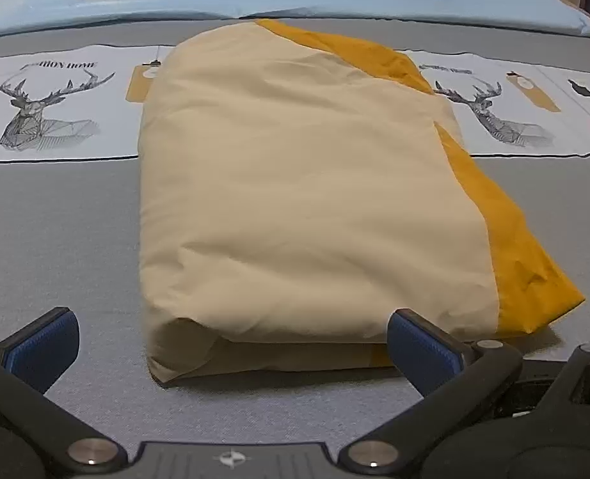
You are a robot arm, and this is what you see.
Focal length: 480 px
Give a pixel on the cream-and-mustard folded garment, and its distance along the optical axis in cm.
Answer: (301, 193), 32.7 centimeters
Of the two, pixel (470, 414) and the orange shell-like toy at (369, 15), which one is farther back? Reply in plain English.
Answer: I'd need a view that shows the orange shell-like toy, and this one doesn't.
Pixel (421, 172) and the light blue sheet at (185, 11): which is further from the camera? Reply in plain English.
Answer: It would be the light blue sheet at (185, 11).
